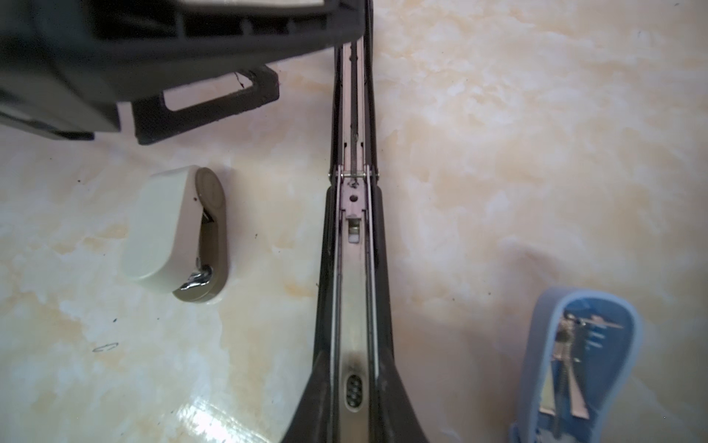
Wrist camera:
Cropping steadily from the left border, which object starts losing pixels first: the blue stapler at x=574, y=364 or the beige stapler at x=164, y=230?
The beige stapler

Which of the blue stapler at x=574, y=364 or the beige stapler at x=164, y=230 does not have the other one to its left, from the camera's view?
The beige stapler

